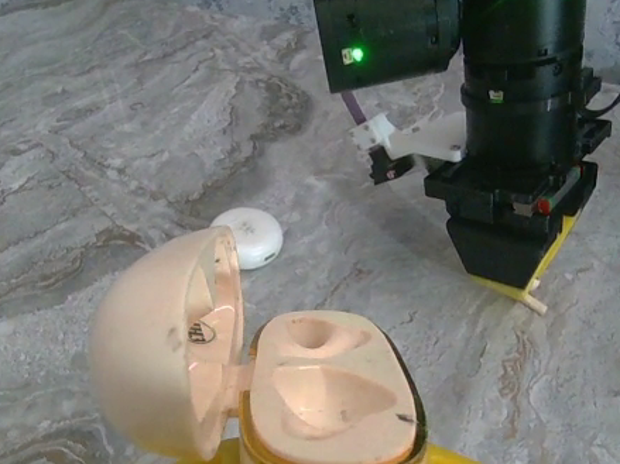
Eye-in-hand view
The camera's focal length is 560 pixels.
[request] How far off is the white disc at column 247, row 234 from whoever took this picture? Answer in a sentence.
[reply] Seen from the camera, the white disc at column 247, row 234 lies at a depth of 36.1 centimetres.
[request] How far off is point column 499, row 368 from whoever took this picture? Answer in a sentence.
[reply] Seen from the camera, point column 499, row 368 lies at a depth of 31.4 centimetres.
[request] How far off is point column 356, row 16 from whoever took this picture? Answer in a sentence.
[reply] Seen from the camera, point column 356, row 16 lies at a depth of 25.2 centimetres.
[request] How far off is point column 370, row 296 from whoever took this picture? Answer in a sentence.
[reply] Seen from the camera, point column 370, row 296 lies at a depth of 35.2 centimetres.
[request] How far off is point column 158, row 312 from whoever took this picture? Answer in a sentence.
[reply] Seen from the camera, point column 158, row 312 lies at a depth of 6.3 centimetres.
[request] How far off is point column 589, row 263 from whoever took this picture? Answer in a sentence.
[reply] Seen from the camera, point column 589, row 263 lies at a depth of 38.2 centimetres.
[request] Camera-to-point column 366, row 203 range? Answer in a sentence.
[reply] The scene depth at point column 366, row 203 is 42.3 centimetres.
